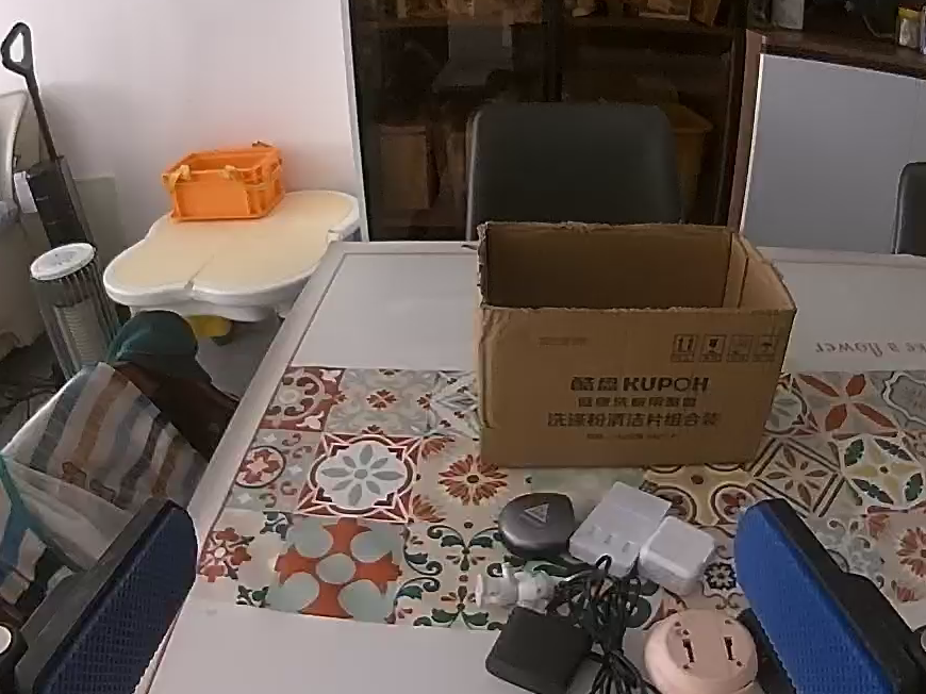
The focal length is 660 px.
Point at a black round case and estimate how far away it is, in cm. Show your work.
Location: (538, 524)
Edges: (498, 528), (578, 524)
Size in pixels = sqrt((578 - 498)^2 + (528 - 524)^2) = 80 px
Real size ≈ 5.6 cm
Distance from the camera = focal length * real size / size in pixels = 660 * 5.6 / 80 = 46.2 cm
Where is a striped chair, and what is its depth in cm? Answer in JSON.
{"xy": [91, 479], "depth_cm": 49.5}
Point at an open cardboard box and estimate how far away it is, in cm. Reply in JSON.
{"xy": [633, 341], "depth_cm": 44.6}
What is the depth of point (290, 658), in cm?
37.3
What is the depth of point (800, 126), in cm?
117.2
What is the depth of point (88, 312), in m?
1.474
